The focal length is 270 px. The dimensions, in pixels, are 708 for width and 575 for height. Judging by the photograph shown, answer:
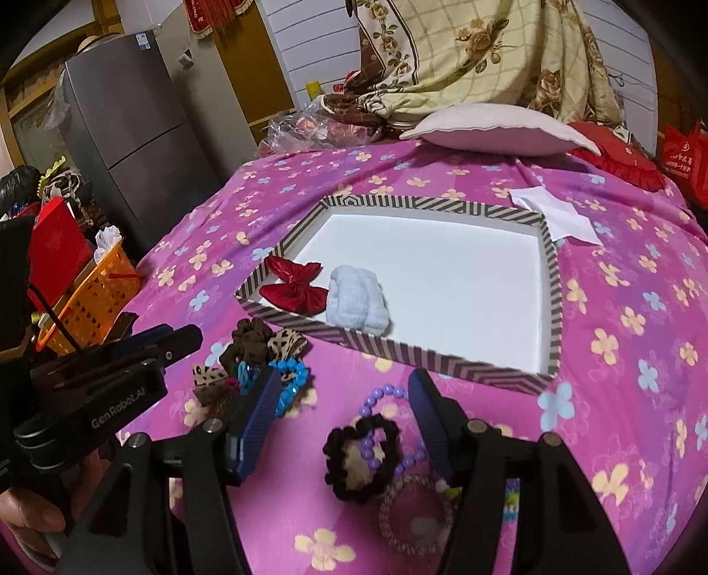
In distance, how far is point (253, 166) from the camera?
0.785 meters

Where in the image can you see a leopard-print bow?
[288,343]

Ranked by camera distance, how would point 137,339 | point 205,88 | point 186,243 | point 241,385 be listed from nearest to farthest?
point 137,339 → point 241,385 → point 186,243 → point 205,88

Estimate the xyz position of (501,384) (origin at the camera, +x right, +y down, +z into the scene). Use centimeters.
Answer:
(12.7, 6.4, 18.1)

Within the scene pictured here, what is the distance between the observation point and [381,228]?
375 millimetres

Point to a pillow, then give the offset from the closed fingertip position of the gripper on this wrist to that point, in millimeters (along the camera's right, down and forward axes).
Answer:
(500,131), offset (302, -363, 243)

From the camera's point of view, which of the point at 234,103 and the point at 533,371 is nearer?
the point at 533,371

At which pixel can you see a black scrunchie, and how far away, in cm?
(361,460), 18.4 cm

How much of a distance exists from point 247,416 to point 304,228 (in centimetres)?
34.2

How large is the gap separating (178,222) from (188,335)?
1350 millimetres

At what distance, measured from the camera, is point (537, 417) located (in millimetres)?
160

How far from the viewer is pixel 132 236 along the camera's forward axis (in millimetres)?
1054

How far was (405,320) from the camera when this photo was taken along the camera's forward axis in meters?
0.261

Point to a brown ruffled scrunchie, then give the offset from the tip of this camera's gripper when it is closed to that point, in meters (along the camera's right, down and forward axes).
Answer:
[250,339], offset (-0.096, 0.001, 0.140)

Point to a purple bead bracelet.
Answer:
(386,390)

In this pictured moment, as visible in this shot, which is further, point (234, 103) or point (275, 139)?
point (234, 103)

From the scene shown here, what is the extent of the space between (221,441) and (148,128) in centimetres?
149.8

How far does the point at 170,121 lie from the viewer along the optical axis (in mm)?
956

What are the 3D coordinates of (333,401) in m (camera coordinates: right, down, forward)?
(-0.007, 0.086, 0.226)

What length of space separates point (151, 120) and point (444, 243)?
1.456m

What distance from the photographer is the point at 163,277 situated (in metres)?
0.495

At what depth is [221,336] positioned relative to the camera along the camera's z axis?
31.8 cm
